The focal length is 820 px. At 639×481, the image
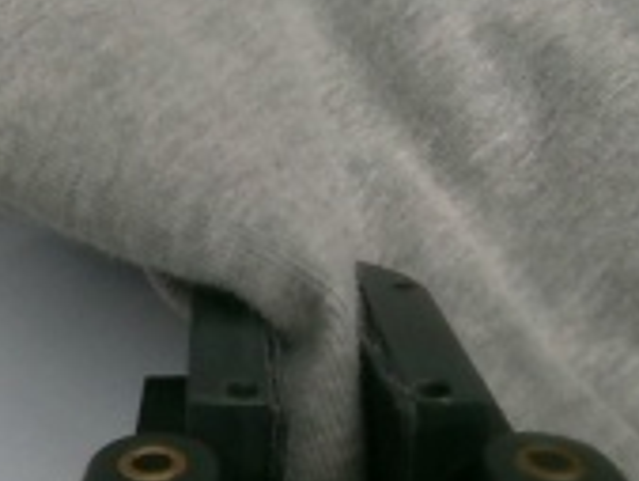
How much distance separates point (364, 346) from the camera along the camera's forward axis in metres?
0.08

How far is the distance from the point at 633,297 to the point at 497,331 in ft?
0.10

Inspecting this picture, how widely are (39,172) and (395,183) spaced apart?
0.05 metres

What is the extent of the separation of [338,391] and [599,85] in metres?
0.09

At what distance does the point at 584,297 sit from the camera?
12.8 cm

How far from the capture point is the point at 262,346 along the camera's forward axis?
0.257 feet

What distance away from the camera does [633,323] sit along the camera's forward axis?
0.420 feet

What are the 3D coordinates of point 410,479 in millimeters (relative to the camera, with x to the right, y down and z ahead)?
(8, 22, 75)

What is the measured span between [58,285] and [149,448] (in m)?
0.08

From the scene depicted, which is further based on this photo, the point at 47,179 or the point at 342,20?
the point at 342,20

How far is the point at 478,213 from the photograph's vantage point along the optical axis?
0.12 m

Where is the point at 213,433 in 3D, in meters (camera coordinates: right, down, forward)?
(-0.009, 0.017, 0.070)

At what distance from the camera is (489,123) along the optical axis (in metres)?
0.13

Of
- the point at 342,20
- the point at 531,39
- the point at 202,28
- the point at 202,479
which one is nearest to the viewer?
the point at 202,479

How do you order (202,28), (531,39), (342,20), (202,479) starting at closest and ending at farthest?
(202,479)
(202,28)
(342,20)
(531,39)

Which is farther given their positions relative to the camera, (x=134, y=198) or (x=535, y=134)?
(x=535, y=134)

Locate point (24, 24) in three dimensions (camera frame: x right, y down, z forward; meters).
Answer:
(-0.032, -0.023, 0.087)

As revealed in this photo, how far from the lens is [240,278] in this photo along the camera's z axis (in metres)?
0.08

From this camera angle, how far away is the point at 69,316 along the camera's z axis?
0.452ft

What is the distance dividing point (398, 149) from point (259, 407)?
0.06m

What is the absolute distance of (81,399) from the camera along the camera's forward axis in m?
0.13

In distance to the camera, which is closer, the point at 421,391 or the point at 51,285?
the point at 421,391

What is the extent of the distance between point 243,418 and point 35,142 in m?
0.04
